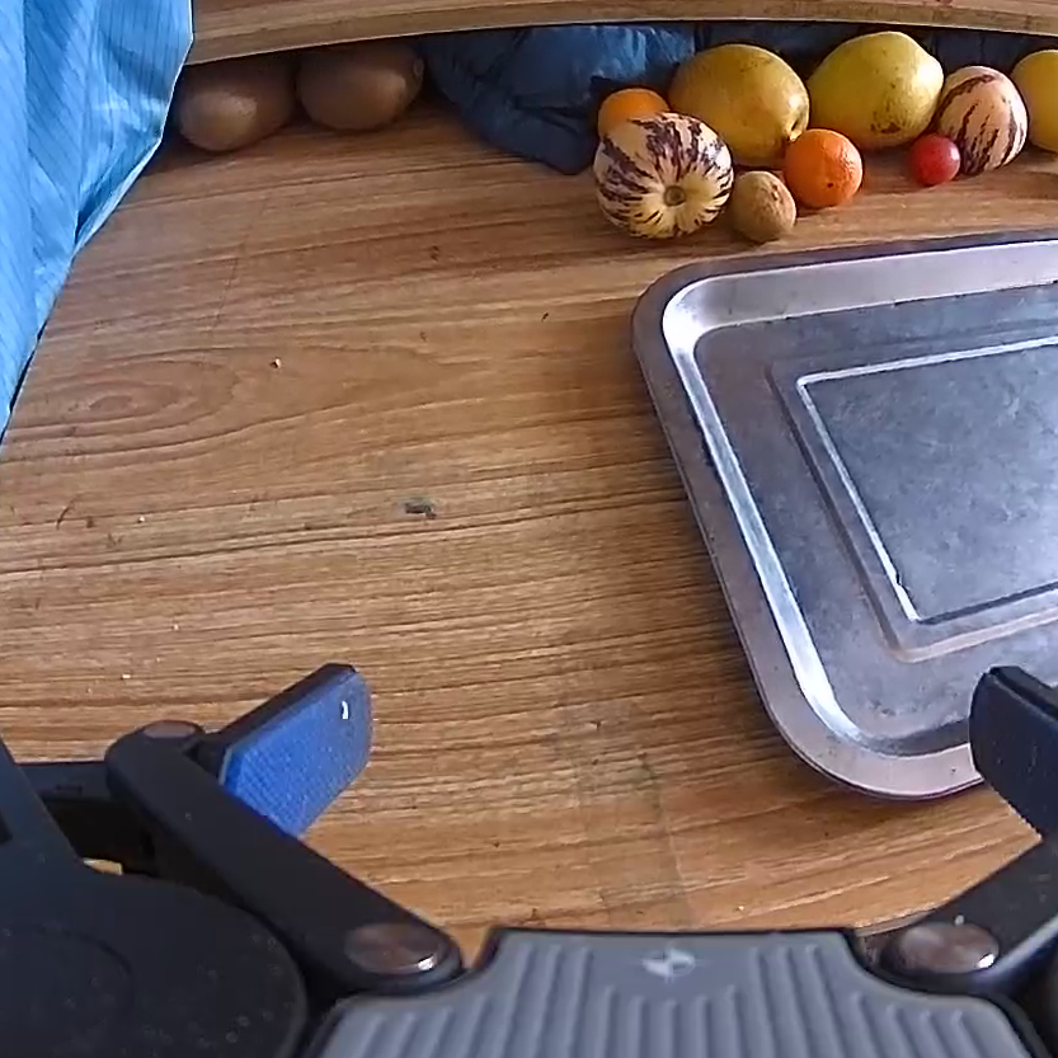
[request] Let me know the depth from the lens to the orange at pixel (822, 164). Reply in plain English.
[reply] The camera is 37.2 centimeters from the orange at pixel (822, 164).
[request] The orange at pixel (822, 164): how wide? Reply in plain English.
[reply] Maybe 3.3 centimeters.
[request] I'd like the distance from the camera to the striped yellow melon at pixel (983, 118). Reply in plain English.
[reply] It's roughly 39.6 centimeters from the lens.
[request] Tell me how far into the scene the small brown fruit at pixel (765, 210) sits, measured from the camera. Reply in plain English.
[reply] 35.7 centimeters or so.
